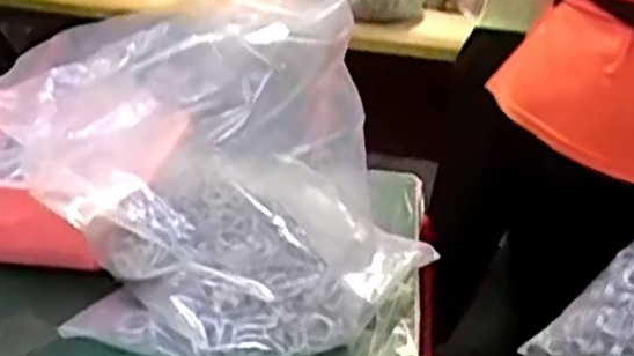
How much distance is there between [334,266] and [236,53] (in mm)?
173

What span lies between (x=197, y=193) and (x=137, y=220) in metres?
0.104

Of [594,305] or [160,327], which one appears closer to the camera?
[160,327]

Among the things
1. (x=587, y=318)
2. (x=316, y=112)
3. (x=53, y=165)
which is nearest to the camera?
(x=53, y=165)

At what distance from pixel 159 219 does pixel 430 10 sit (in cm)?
120.3

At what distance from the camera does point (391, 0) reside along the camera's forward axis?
148.3 centimetres

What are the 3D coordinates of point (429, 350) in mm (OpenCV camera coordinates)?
(225, 345, 1719)

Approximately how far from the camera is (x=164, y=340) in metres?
0.555

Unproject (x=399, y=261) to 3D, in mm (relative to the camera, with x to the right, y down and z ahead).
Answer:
(66, 67, 687)

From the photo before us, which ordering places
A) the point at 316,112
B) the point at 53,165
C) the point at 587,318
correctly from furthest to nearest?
1. the point at 587,318
2. the point at 316,112
3. the point at 53,165

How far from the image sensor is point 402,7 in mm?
1474

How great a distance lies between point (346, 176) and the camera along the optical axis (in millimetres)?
601

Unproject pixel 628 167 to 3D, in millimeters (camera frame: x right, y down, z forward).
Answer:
(313, -11, 859)

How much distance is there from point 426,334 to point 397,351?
1153 mm

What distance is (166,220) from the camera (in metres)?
0.542

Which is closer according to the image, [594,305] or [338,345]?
[338,345]

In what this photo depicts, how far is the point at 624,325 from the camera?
0.822 meters

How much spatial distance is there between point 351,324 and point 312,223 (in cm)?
8.7

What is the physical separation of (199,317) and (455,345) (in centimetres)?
120.2

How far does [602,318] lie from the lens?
2.781 ft

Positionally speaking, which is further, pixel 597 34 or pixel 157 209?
pixel 597 34

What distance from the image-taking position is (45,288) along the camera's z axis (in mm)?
647

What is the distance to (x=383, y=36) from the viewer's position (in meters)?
1.588
